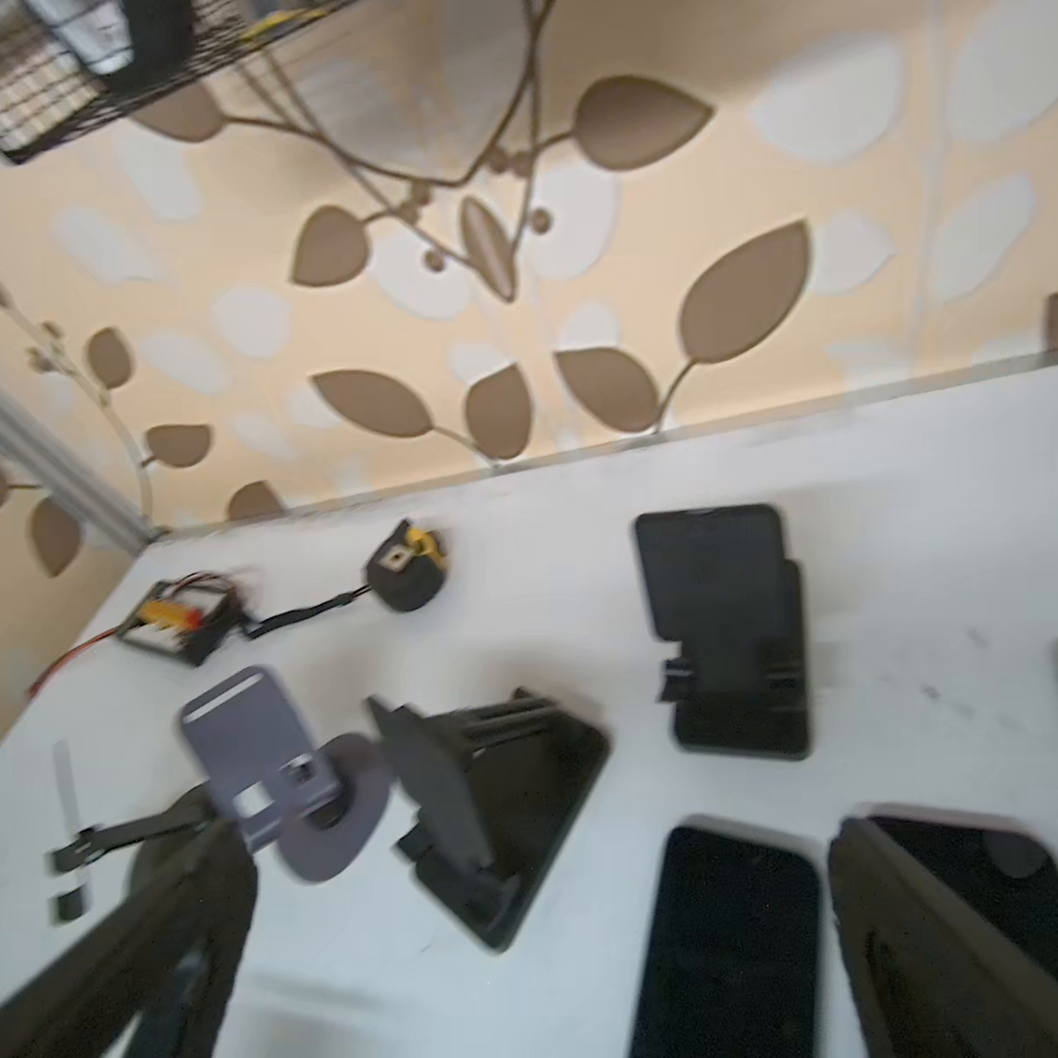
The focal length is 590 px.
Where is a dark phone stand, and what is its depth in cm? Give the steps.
Pixel: (523, 777)
Edges: (385, 754), (560, 844)
Size in the image = sqrt((560 - 385)^2 + (844 - 754)^2) = 197 px
Real size ≈ 10.2 cm
Depth = focal length * real size / size in the image = 590 * 10.2 / 197 = 30.5 cm
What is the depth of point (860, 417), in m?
0.426
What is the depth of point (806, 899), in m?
0.253
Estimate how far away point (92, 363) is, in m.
0.590
